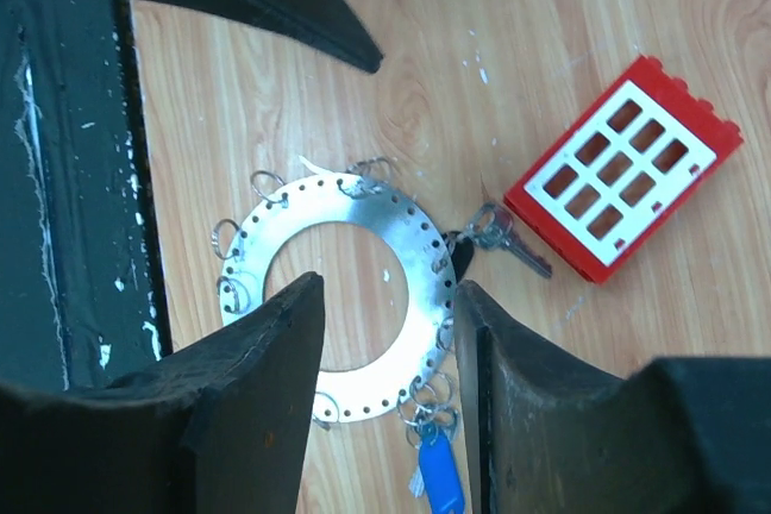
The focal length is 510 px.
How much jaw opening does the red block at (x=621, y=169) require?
6.2 cm or so.
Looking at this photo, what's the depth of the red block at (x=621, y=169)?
Estimated at 24.3 cm.
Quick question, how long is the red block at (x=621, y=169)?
Around 9.7 cm, longest side.
